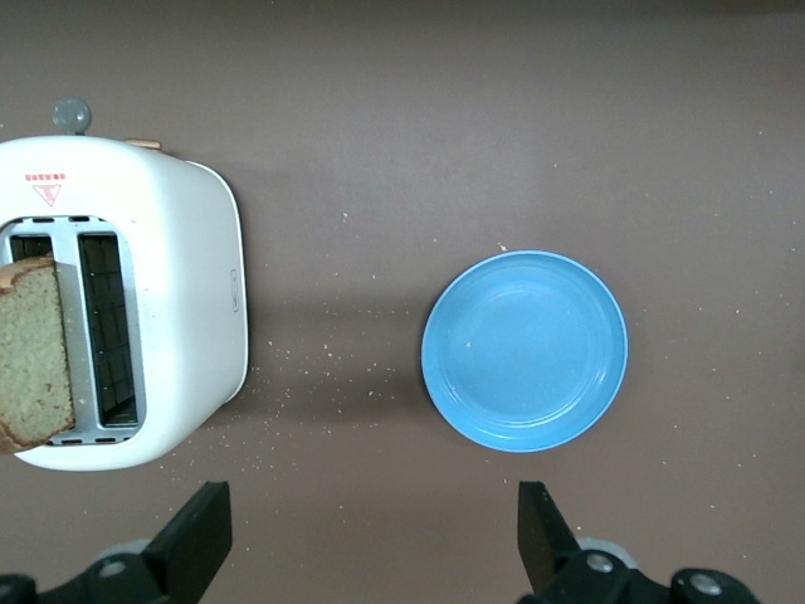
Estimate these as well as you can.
Operator: Using a camera-centered coordinate system with x forward, y left, z up, where is the white toaster, in mm?
Robot: [302, 167, 51]
